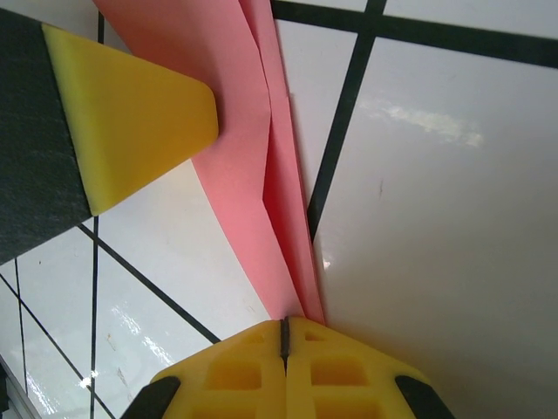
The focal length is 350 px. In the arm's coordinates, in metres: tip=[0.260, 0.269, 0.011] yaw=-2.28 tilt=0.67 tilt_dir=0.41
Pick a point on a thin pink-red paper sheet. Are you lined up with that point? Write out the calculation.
Thin pink-red paper sheet: pixel (220, 43)
Spot straight below the gripper: (293, 334)
Offset right in the picture: about -0.020 m
Offset up in the picture: about 0.078 m
Picture right, in the arm's axes = (cos(yaw), sin(yaw)) = (cos(-2.28), sin(-2.28)) = (-0.651, -0.759)
Picture up, in the arm's axes = (-sin(yaw), cos(yaw)) = (0.759, -0.651)
Move = offset right * picture right + offset up * picture up = -0.020 * (-0.651, -0.759) + 0.078 * (0.759, -0.651) = (0.072, -0.036) m
New position = tip + move = (0.260, 0.269) + (0.072, -0.036) = (0.332, 0.233) m
Distance to move = sqrt(0.072^2 + (-0.036)^2) = 0.080 m
Lined up (within 0.02 m)? 0.080 >= 0.02, so no
